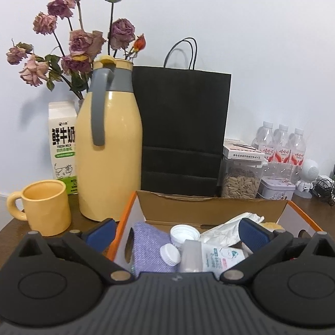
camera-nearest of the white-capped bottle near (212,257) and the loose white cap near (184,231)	The white-capped bottle
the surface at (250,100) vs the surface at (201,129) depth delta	80 millimeters
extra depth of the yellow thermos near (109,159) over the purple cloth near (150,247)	104 millimeters
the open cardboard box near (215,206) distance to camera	356 millimeters
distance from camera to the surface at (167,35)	474 millimeters
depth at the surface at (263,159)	420 millimeters
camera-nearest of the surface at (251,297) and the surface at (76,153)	The surface at (251,297)
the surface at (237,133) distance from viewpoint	563 millimeters
